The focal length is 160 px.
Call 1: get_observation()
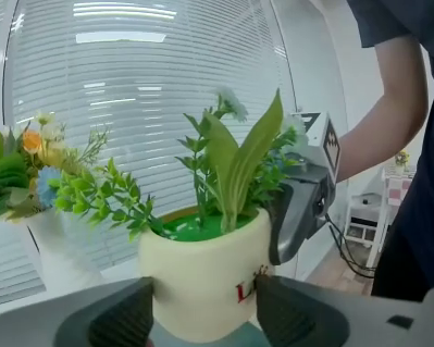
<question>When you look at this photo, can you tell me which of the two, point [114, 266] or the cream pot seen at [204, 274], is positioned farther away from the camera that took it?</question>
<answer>point [114, 266]</answer>
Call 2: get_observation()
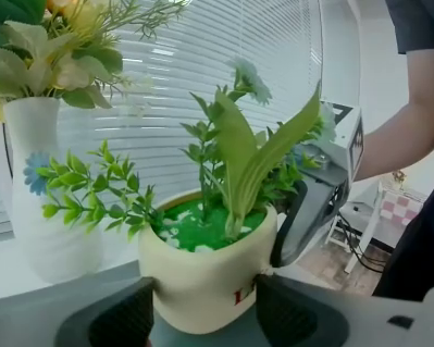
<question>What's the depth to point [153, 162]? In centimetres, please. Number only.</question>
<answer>33.1</answer>
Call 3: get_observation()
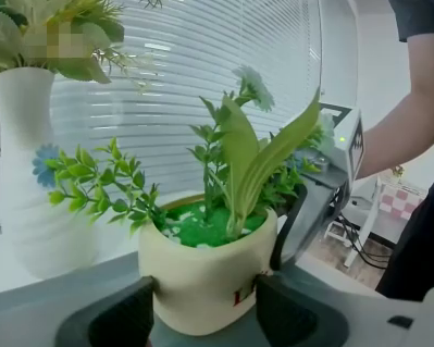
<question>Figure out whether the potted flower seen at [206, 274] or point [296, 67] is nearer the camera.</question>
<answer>potted flower seen at [206, 274]</answer>
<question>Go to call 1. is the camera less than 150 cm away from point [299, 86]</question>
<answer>yes</answer>
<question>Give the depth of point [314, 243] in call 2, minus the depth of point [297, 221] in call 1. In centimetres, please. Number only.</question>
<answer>122.3</answer>
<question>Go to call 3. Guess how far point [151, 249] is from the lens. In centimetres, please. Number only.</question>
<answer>7.8</answer>
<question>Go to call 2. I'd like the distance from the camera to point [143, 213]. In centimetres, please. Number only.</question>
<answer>8.9</answer>
